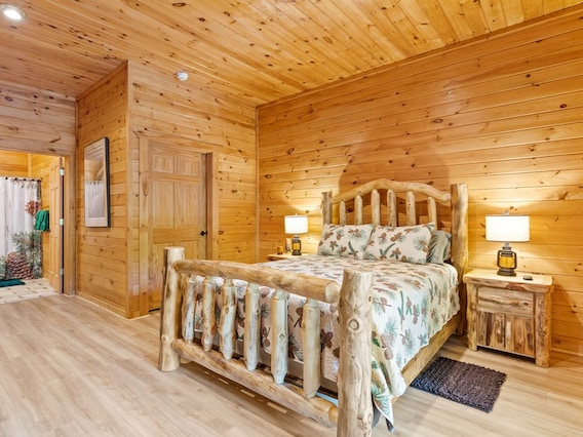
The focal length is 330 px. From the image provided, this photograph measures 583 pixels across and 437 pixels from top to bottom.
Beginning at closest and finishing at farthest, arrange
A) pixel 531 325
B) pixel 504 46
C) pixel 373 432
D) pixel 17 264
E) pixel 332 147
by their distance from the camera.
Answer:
pixel 373 432 → pixel 531 325 → pixel 504 46 → pixel 332 147 → pixel 17 264

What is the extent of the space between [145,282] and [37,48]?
2.63 metres

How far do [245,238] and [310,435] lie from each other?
3406 mm

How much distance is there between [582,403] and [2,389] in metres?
3.62

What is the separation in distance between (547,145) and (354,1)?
2.00 meters

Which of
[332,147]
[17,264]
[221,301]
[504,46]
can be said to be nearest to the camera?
[221,301]

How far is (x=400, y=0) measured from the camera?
2.63 meters

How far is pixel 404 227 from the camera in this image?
328 cm

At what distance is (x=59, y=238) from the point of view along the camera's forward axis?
4.70 meters

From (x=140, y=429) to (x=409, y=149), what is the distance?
11.1ft

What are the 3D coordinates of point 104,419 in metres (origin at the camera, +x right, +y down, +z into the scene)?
(-1.04, 1.11, 1.80)

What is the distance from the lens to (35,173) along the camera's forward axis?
620cm

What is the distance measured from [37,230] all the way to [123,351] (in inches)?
179

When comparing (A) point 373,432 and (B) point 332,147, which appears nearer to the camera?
(A) point 373,432

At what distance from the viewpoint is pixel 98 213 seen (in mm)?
4025

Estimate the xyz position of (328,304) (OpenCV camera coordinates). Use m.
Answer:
(0.18, 0.42, 1.65)

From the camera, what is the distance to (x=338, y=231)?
3669 mm

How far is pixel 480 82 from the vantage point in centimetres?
320

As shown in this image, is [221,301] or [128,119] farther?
[128,119]

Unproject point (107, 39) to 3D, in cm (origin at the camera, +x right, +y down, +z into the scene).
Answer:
(-175, -170, 309)

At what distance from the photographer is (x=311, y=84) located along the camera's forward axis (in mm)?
4278

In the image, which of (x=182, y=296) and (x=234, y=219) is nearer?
(x=182, y=296)

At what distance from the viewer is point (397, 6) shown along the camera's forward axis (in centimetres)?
271
